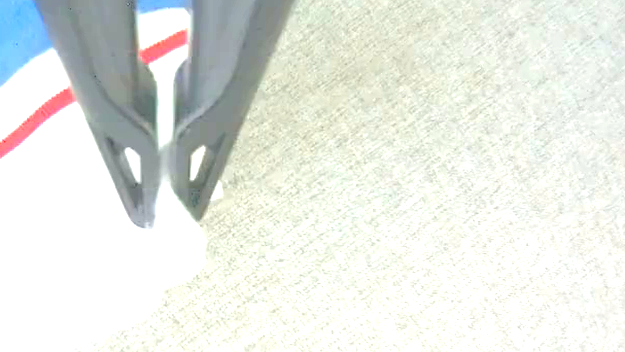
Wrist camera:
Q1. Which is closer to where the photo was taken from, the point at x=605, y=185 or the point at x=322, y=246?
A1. point at x=322, y=246

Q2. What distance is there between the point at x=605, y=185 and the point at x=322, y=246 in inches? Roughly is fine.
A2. 4

